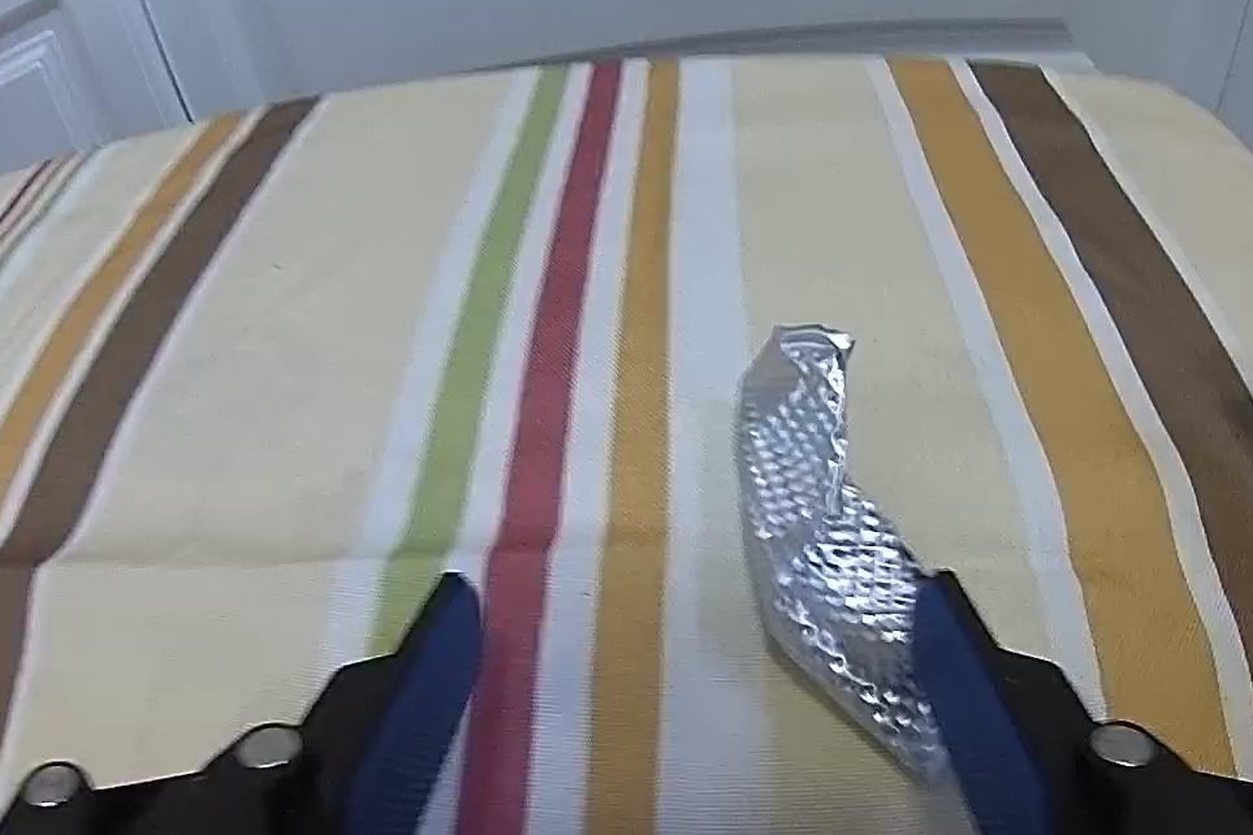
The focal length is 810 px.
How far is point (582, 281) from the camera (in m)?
0.197
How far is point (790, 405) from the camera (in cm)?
14.0
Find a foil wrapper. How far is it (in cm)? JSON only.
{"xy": [838, 583], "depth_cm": 12.3}
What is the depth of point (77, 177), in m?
0.283
